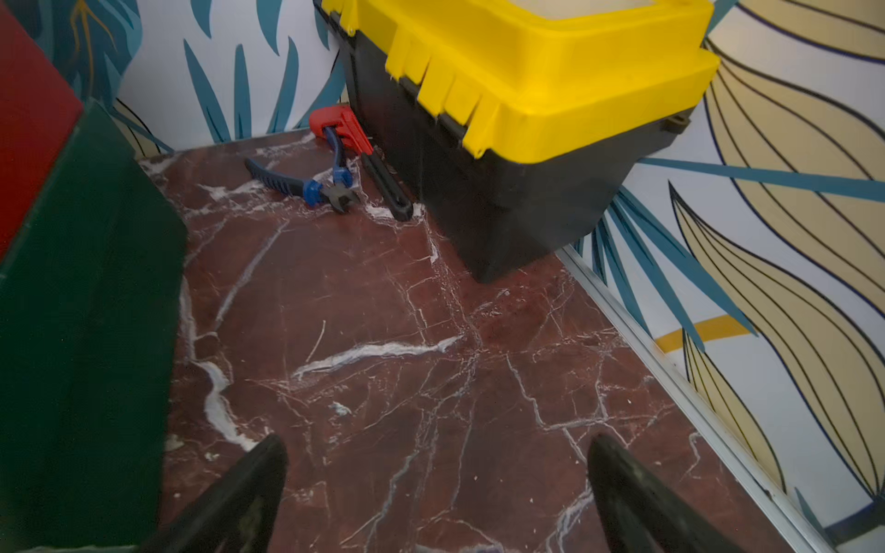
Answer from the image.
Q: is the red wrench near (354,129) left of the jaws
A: Yes.
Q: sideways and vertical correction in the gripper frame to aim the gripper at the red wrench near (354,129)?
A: Left: 10.8 centimeters, then up: 6.2 centimeters.
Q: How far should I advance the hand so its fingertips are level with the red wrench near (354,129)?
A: 37.4 centimeters.
